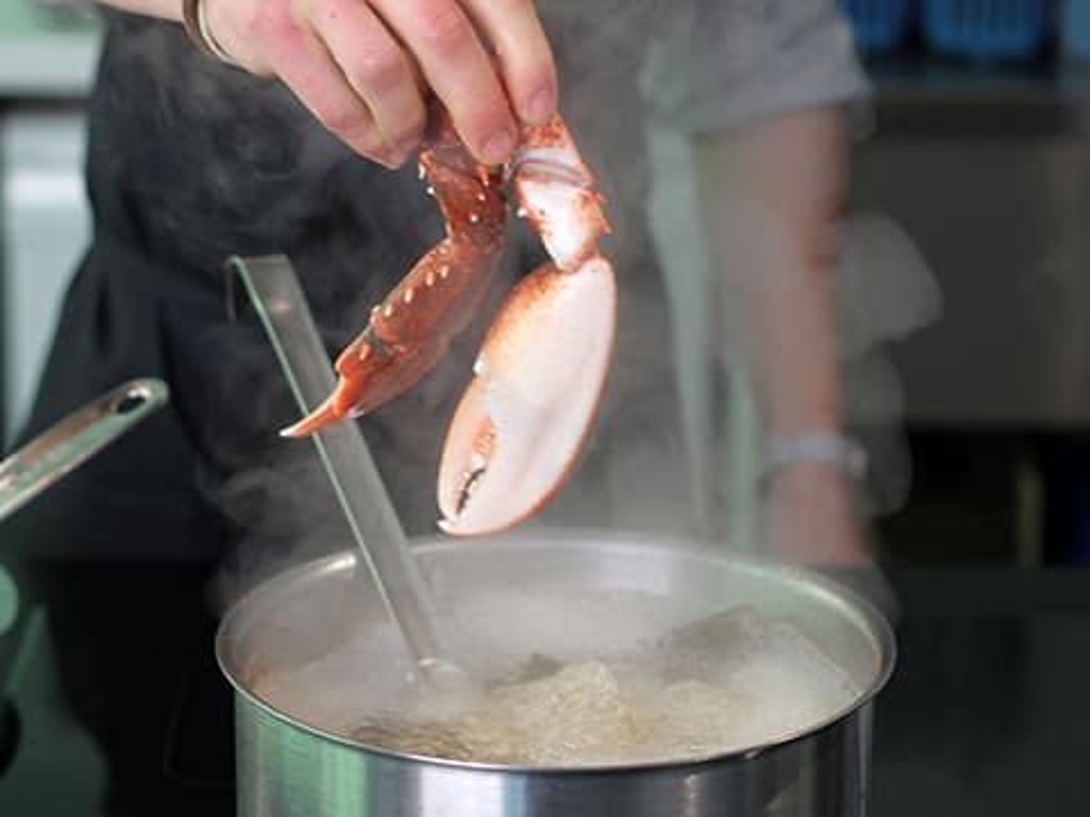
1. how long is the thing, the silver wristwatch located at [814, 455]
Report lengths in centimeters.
Maybe 6.4cm.
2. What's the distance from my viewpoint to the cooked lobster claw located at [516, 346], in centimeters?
Looks like 98.5cm.
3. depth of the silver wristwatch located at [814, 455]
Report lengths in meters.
1.678m.
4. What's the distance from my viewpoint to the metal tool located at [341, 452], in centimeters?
Close to 104.4cm.
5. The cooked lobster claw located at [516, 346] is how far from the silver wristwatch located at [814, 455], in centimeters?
Best guess: 71.9cm.
